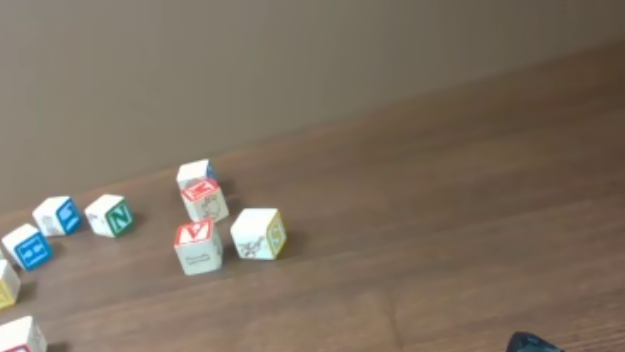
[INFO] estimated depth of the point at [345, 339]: 13.6 in
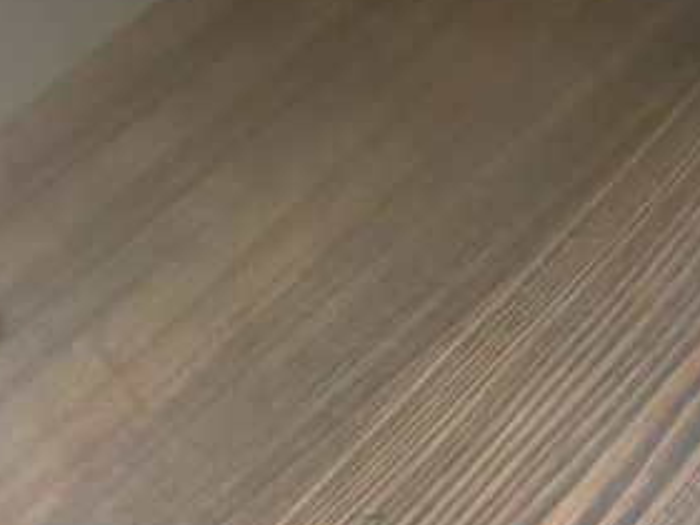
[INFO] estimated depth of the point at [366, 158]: 22.9 in
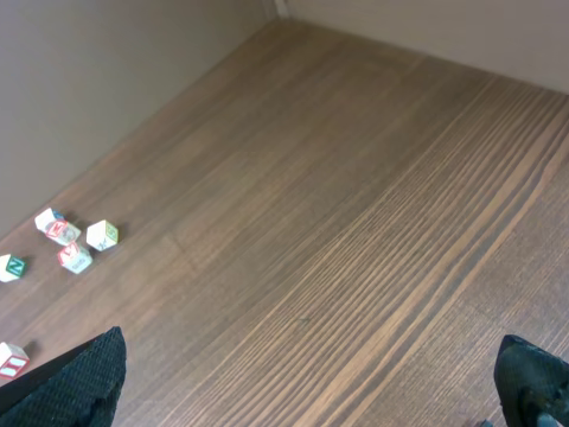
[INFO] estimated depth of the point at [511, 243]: 15.4 in
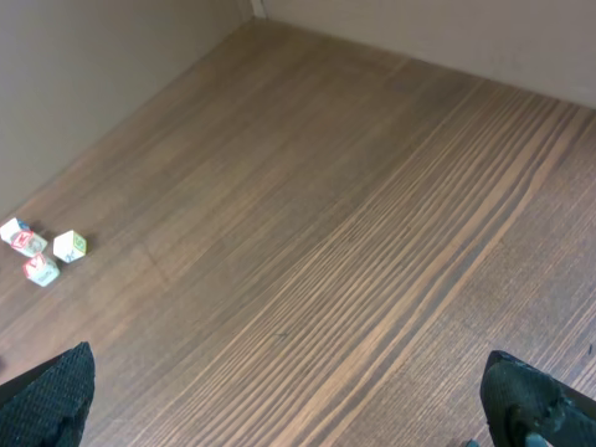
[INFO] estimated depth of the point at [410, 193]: 19.0 in
